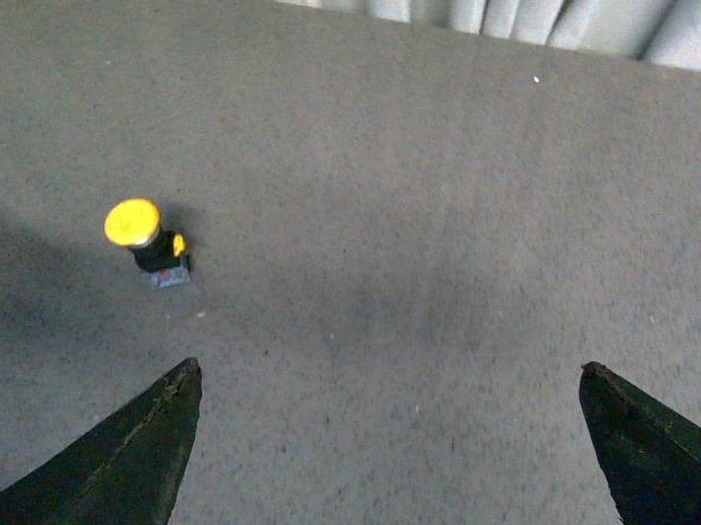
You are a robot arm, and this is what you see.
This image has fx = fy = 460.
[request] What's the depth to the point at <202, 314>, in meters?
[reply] 0.344 meters
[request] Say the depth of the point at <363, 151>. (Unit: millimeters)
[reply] 423 millimeters
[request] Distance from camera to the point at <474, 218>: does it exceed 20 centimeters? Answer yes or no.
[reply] Yes
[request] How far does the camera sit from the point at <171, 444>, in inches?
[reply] 3.3 inches
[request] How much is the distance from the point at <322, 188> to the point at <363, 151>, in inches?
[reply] 2.2 inches
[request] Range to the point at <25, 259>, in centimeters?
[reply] 38.0 centimeters
